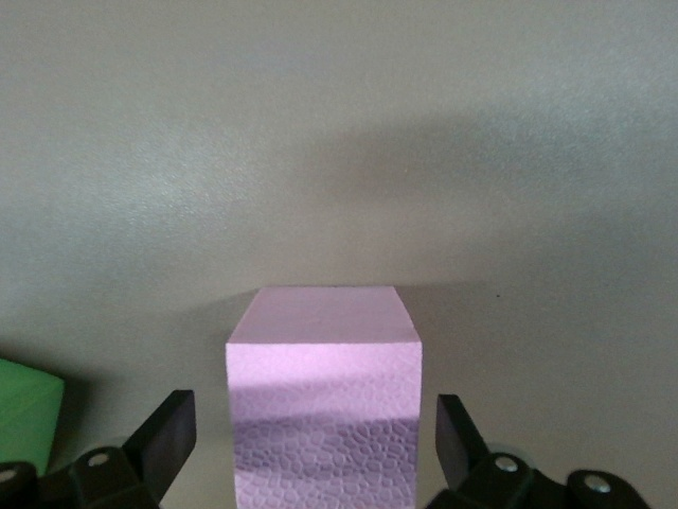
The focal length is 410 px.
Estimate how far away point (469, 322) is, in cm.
18.6
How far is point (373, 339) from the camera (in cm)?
12.4
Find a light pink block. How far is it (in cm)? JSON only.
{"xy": [322, 392], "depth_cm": 12.4}
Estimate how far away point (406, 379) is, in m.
0.12
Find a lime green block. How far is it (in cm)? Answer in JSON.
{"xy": [27, 407], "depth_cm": 16.9}
